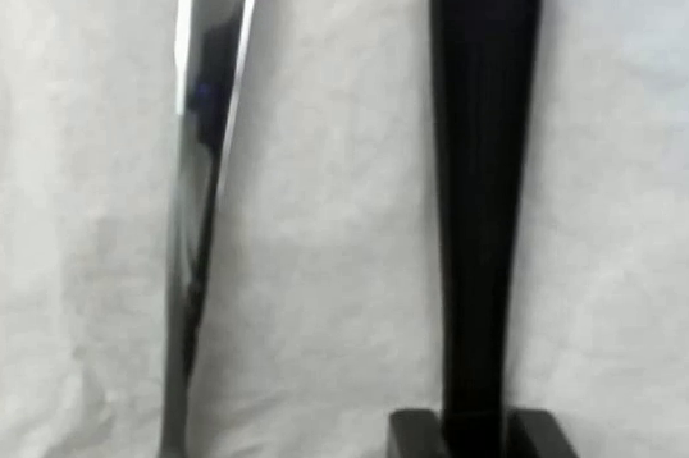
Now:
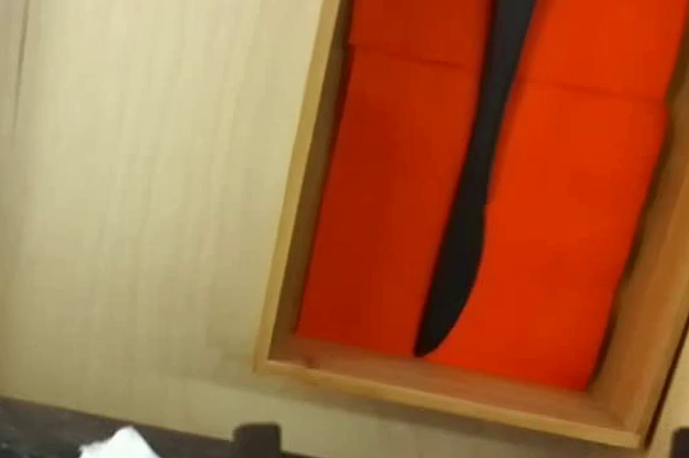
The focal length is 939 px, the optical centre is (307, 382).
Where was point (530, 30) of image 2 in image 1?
out of view
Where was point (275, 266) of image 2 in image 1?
out of view
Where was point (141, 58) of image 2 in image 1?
out of view
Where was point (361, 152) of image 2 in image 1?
out of view
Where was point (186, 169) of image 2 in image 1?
out of view
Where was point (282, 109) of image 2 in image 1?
out of view
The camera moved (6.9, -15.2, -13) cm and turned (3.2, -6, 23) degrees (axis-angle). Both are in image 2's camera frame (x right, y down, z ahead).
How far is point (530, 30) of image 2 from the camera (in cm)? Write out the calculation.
In image 1: out of view, so can't triangulate
Depth ≈ 36.2 cm
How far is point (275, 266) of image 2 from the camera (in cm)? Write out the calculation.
In image 1: out of view, so can't triangulate
Depth ≈ 34.8 cm
